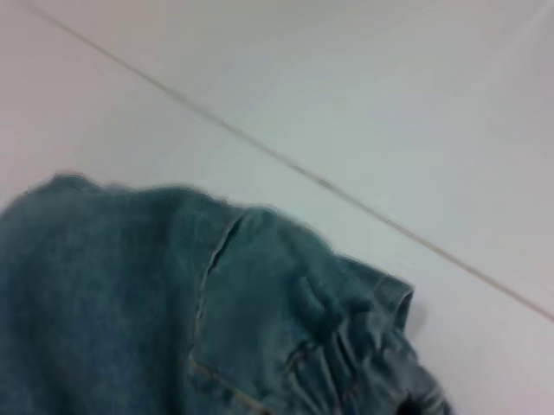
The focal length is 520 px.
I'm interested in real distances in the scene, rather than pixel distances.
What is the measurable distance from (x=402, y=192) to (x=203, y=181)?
14.6cm

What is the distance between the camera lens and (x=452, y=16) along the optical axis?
1.960 ft

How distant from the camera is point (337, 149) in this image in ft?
1.341

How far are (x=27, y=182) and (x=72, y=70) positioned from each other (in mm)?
122

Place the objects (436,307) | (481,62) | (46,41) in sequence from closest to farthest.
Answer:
(436,307)
(46,41)
(481,62)

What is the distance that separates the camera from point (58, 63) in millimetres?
415

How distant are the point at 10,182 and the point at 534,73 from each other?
0.497 m

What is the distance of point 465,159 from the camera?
1.414 feet

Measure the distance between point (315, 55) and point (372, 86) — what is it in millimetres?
62

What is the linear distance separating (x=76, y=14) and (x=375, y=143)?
283mm

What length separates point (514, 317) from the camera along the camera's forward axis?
333 mm

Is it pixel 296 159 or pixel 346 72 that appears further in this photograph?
pixel 346 72

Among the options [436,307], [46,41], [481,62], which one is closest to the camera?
[436,307]

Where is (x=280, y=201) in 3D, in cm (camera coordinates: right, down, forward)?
(-0.1, -0.5, 36.1)

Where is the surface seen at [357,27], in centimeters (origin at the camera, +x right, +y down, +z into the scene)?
(7.6, -18.7, 54.1)

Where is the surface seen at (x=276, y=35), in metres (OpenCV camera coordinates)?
(-0.006, -0.166, 0.502)

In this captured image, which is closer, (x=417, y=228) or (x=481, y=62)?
(x=417, y=228)

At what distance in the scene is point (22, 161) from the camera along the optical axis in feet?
1.127

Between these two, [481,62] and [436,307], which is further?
[481,62]

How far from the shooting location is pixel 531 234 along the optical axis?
38.6cm

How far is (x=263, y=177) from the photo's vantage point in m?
0.373

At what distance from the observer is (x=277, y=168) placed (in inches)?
15.04

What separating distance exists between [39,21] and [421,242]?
1.185 feet
